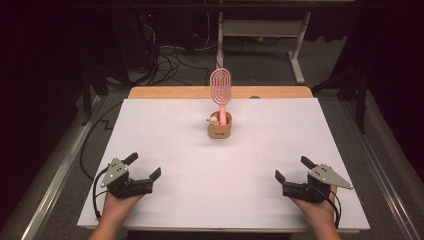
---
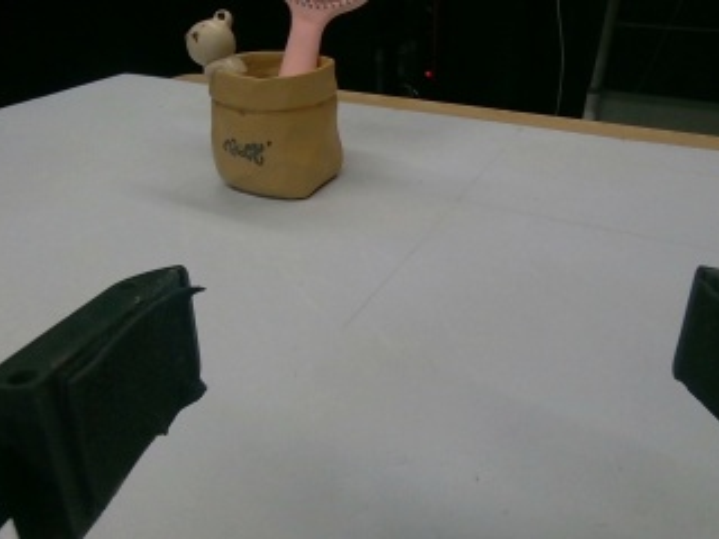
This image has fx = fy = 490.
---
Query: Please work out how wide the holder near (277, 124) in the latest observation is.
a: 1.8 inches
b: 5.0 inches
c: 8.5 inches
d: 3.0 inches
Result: d
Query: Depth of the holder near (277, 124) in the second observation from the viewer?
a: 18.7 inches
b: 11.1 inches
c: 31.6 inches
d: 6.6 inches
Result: b
